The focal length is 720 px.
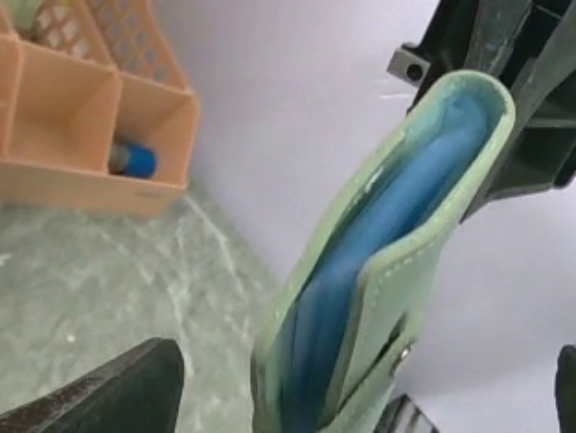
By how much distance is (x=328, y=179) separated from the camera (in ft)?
2.377

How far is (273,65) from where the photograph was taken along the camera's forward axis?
0.714m

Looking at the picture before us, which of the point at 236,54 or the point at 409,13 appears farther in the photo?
the point at 236,54

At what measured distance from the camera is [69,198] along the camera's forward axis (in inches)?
21.75

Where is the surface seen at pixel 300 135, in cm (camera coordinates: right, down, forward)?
(1.5, -7.9, 72.3)

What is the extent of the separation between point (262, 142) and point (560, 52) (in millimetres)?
562

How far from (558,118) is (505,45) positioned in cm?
3.5

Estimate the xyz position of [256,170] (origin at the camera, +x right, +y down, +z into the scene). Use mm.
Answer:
(-30, -46, 750)

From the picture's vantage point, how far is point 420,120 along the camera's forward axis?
0.148 meters

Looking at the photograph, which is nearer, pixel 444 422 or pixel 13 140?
pixel 13 140

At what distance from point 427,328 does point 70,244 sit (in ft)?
1.192

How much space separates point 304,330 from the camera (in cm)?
13.0

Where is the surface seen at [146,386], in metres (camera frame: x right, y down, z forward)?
(-0.026, 0.031, 0.133)

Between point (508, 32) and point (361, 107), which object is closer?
point (508, 32)

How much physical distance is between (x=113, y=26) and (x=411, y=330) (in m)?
0.576

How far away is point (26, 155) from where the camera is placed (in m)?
0.541

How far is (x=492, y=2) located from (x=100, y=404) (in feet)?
0.495

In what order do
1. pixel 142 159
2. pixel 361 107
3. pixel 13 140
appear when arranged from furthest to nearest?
pixel 361 107 → pixel 142 159 → pixel 13 140

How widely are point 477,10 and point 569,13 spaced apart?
0.037 metres

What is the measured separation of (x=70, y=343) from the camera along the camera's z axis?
0.484 m

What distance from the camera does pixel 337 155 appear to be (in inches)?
28.12

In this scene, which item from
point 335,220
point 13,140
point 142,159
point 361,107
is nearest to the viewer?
point 335,220

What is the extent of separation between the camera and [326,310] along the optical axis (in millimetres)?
128
